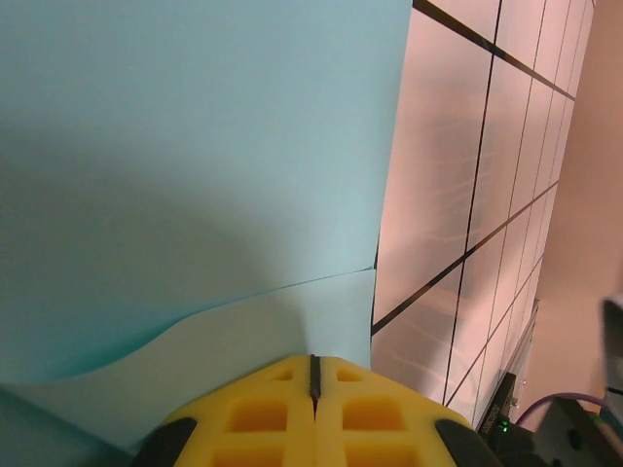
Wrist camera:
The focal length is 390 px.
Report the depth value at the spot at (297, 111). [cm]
Approximately 8 cm.
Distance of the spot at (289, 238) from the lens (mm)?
Approximately 85 mm.
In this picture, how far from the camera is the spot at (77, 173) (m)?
Approximately 0.05 m.
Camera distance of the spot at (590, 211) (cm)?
Approximately 54 cm.
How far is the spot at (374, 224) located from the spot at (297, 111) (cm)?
Approximately 5 cm.
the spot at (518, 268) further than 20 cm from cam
Yes.
